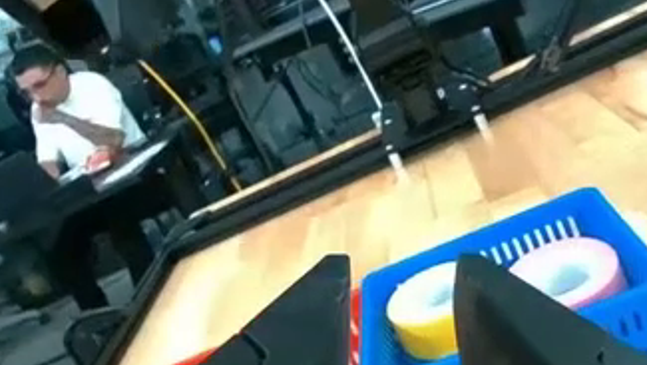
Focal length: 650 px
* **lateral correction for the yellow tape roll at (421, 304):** right
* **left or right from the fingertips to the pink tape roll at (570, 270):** right
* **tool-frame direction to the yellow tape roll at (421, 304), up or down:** down
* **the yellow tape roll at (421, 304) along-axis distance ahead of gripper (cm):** 22.4
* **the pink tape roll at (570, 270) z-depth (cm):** 33.5
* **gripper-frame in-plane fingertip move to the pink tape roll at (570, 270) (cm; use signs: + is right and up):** (10.9, -10.8)
